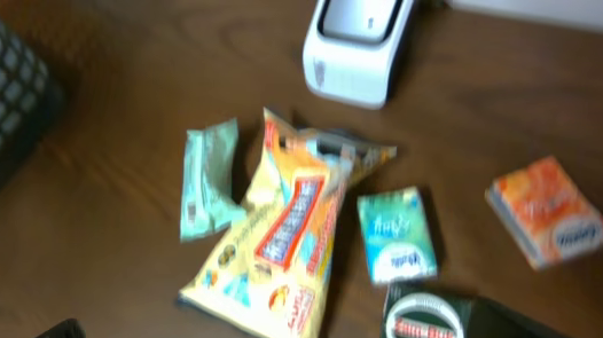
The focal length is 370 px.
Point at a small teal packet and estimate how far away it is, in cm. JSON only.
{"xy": [398, 233], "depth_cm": 30.6}
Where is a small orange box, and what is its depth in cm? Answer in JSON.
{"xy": [547, 212], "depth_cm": 28.0}
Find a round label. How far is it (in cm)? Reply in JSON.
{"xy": [429, 333], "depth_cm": 28.1}
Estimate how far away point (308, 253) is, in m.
0.295
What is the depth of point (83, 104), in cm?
51.9
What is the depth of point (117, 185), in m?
0.453
